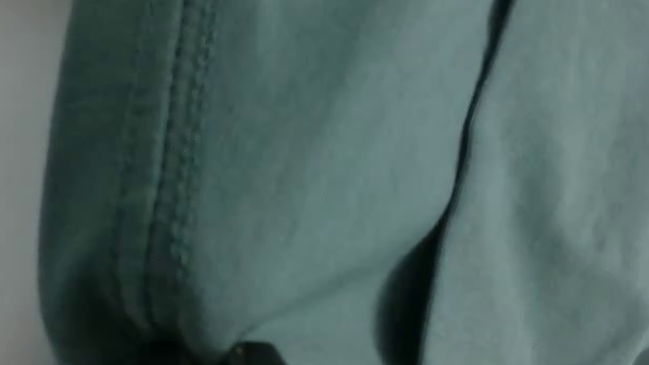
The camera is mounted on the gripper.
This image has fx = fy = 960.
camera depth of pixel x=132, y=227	10.9 cm.
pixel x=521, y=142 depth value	22.3 cm.
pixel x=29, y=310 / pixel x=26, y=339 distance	0.6 cm.
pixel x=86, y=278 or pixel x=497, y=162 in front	Pixel x=86, y=278.
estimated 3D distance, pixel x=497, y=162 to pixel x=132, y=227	12.7 cm.
